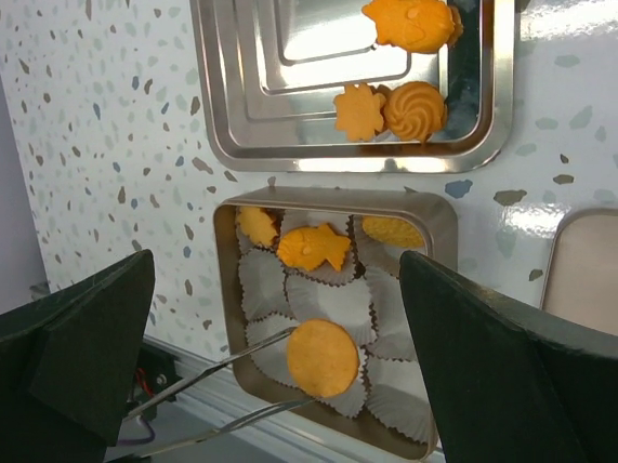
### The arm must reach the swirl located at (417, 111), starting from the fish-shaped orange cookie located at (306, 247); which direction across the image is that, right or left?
right

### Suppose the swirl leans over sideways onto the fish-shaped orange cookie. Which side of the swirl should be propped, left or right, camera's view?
left

